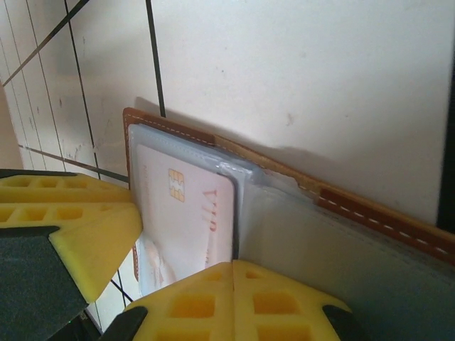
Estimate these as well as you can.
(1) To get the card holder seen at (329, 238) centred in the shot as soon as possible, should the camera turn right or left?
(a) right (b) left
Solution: (a)
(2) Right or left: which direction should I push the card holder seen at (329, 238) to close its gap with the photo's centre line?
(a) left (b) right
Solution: (a)
